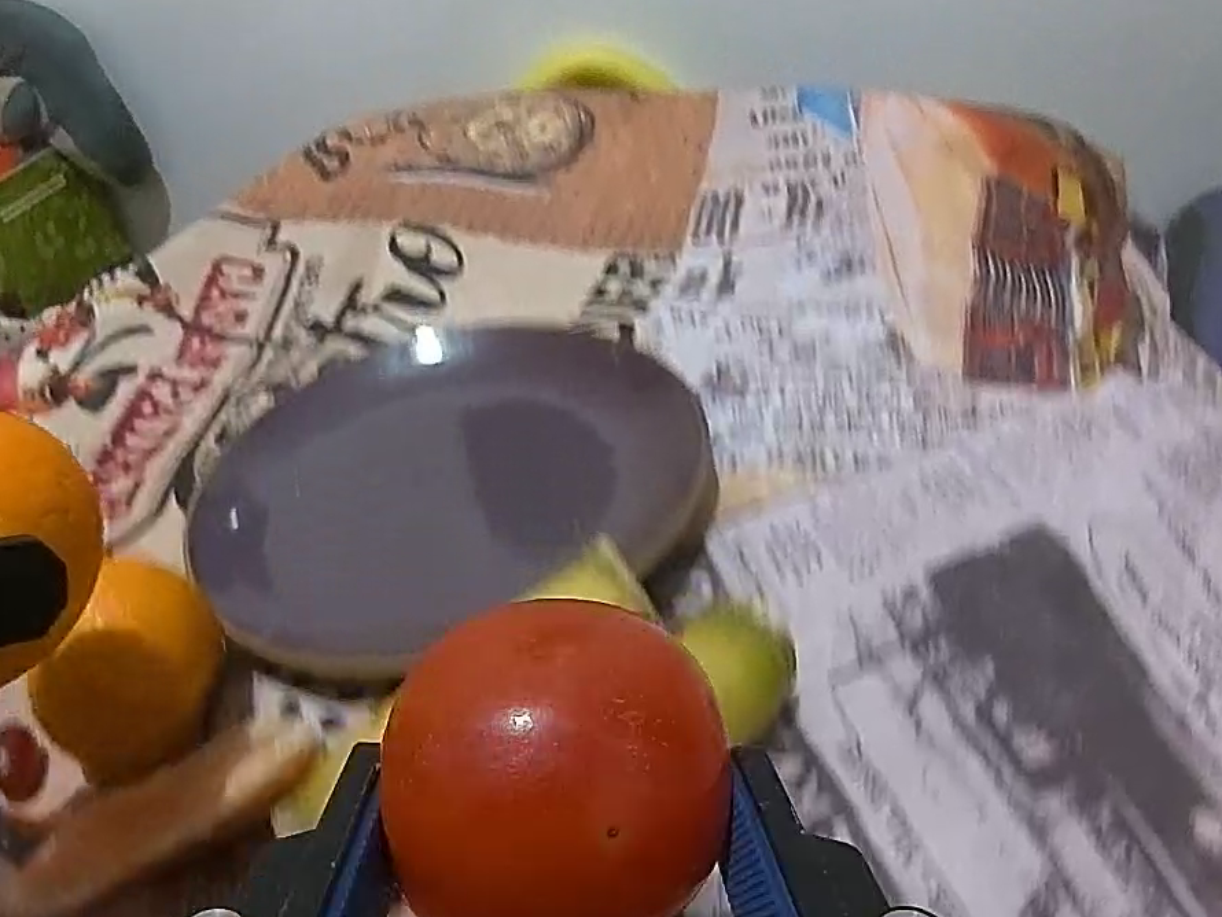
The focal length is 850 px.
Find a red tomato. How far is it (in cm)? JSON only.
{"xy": [558, 747], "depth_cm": 9.4}
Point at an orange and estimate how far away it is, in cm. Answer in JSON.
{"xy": [122, 692], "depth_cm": 21.2}
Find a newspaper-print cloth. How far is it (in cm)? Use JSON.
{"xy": [1114, 692], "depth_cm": 21.1}
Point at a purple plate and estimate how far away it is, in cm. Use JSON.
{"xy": [405, 493], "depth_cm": 32.0}
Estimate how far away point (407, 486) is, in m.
0.323
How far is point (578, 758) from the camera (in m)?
0.094
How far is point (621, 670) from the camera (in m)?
0.101
